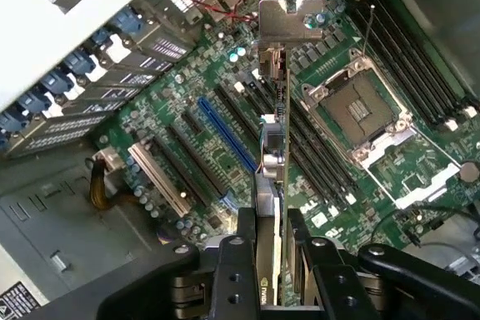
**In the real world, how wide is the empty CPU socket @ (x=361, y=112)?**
0.049 meters

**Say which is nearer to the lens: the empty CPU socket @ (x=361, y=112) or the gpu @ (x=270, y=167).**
The gpu

